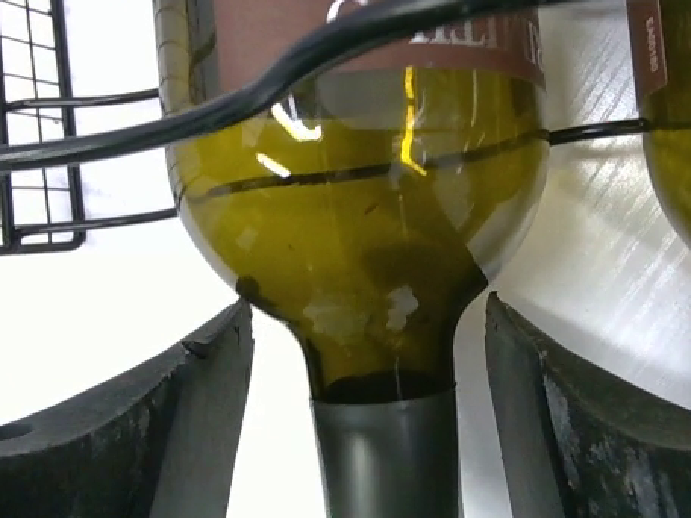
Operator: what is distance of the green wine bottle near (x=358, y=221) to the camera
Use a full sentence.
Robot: Looking through the camera, the green wine bottle near (x=358, y=221) is about 3.5 inches away.
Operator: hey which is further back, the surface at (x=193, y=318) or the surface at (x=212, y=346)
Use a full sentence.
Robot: Between the surface at (x=212, y=346) and the surface at (x=193, y=318), the one that lies farther from the camera is the surface at (x=193, y=318).
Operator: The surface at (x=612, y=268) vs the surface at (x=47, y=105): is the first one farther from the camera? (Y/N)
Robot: N
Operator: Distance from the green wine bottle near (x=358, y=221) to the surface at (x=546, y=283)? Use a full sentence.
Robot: The distance from the surface at (x=546, y=283) to the green wine bottle near (x=358, y=221) is 3.2 inches.
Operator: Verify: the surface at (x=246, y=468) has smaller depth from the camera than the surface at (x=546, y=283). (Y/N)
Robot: N
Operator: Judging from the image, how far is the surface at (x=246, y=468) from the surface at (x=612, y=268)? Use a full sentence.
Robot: Taking depth into account, the surface at (x=246, y=468) and the surface at (x=612, y=268) are 5.1 inches apart.
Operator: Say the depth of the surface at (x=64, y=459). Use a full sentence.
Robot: The scene depth at the surface at (x=64, y=459) is 2.7 inches.
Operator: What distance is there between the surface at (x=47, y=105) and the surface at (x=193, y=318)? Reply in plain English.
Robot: Straight-line distance, the surface at (x=47, y=105) to the surface at (x=193, y=318): 3.4 inches.
